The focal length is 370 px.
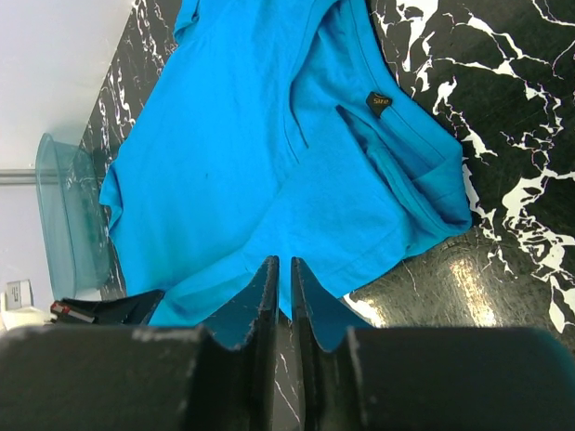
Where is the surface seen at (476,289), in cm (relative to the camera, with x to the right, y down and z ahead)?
(11.6, 4.6, 22.3)

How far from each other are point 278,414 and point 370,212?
25.8 centimetres

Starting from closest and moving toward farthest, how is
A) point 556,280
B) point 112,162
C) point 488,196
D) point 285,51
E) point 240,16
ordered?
point 556,280 < point 488,196 < point 285,51 < point 240,16 < point 112,162

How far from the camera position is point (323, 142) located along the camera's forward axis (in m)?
0.28

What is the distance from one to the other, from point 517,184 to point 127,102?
1.953 ft

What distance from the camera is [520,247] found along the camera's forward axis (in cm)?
20.3

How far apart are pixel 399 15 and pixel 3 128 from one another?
79.8 cm

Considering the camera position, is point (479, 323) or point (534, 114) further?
point (479, 323)

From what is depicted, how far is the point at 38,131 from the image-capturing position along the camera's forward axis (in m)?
0.76

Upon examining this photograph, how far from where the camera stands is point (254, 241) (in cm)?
34.8

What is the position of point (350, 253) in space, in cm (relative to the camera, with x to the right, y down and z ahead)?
(4.6, 2.8, 26.7)

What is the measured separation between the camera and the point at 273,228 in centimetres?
32.8

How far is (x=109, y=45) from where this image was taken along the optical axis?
0.62m

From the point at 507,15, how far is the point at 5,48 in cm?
67.9

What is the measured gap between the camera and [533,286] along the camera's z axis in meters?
0.20

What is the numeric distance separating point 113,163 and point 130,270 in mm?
200

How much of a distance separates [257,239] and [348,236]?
107 millimetres

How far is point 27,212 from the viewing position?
855 mm

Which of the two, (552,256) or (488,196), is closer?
(552,256)

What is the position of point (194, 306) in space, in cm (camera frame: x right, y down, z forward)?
(-12.6, 12.4, 49.1)

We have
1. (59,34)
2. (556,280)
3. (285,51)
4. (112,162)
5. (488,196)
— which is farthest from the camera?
(112,162)

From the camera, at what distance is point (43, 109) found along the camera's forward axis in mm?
706

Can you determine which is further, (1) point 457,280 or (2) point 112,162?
(2) point 112,162
